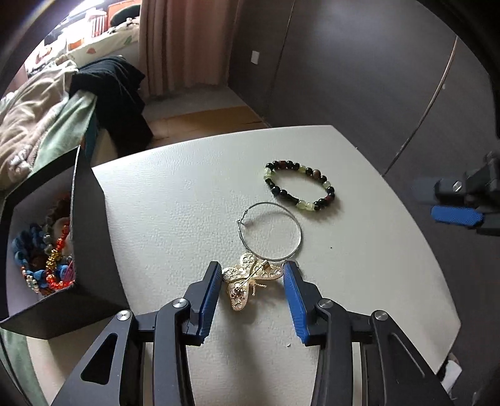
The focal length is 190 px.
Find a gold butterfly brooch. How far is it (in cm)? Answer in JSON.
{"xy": [252, 269], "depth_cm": 12.6}
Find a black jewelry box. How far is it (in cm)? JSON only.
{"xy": [96, 295], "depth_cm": 6.6}
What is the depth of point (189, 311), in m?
0.073
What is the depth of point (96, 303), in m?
0.071
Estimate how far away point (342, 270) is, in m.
0.138
